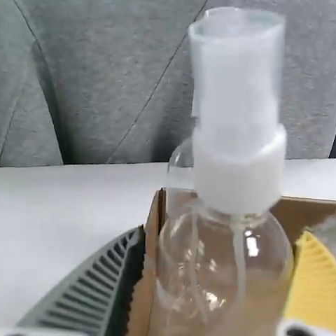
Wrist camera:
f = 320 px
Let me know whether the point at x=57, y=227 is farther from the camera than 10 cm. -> Yes.
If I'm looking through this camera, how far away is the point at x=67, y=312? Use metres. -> Approx. 0.082 m.
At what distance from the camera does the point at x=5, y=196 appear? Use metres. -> Approx. 0.289 m.
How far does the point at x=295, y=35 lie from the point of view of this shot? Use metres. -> Approx. 0.319 m.
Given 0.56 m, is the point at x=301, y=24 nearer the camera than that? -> Yes.
